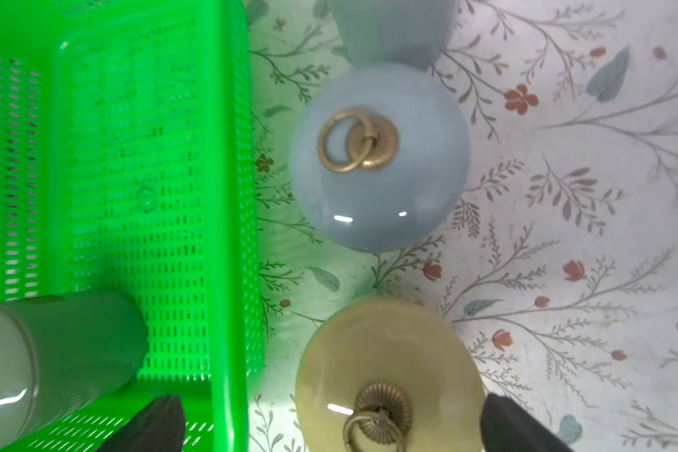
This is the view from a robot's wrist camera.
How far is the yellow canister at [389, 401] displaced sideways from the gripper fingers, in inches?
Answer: right by 0.8
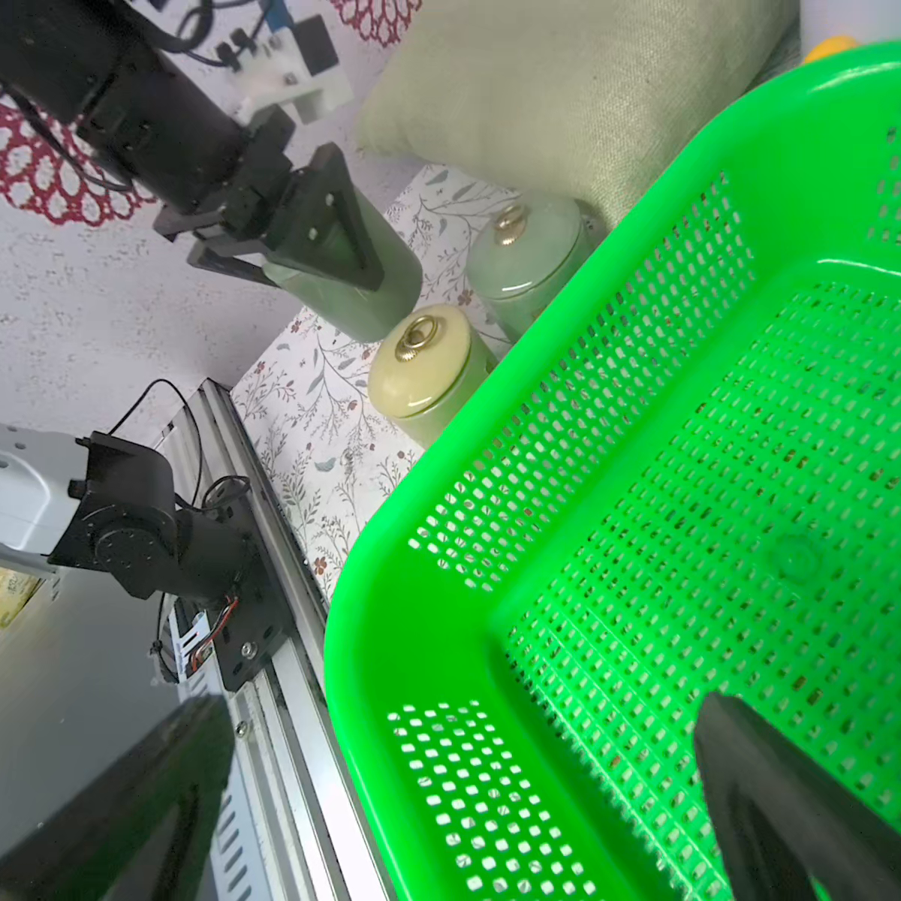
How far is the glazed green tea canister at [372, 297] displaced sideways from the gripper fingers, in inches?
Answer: left by 2.4
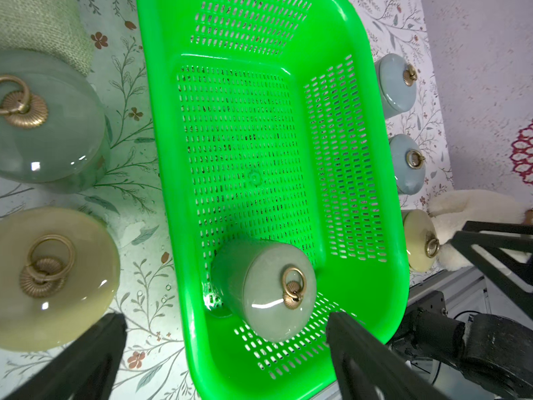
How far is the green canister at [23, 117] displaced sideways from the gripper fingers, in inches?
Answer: left by 4.7
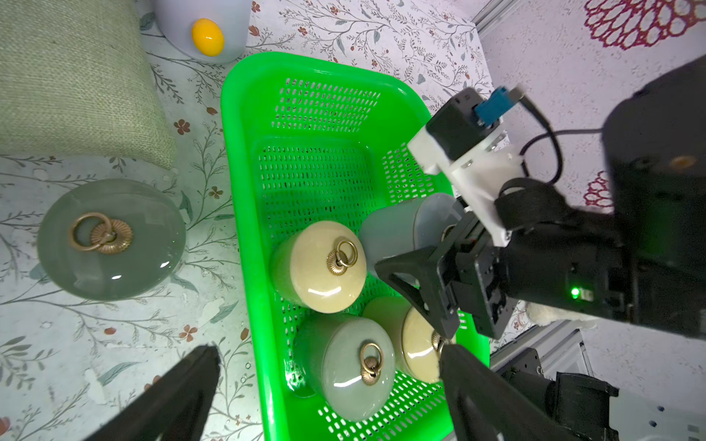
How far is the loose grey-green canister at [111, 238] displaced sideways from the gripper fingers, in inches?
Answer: left by 5.6
